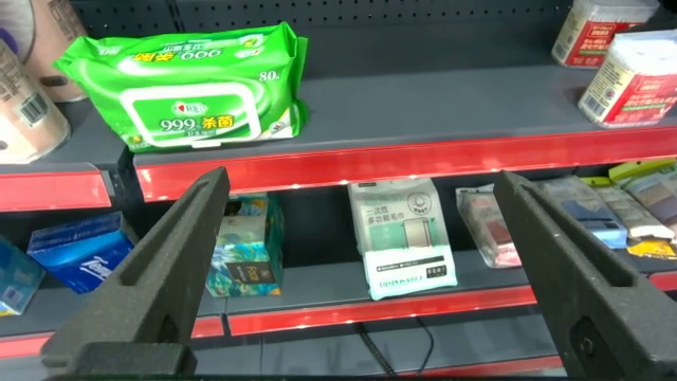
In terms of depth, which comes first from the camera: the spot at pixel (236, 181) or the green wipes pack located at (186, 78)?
The green wipes pack located at (186, 78) is closer.
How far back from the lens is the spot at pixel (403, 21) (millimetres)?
It's about 561 millimetres away.
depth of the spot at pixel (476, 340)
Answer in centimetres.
That's 100.8 centimetres.
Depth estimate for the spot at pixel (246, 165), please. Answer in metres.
About 0.368 metres from the camera.
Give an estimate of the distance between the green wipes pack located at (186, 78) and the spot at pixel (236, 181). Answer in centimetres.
They're about 11.5 centimetres apart.
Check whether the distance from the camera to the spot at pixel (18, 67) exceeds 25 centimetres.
yes
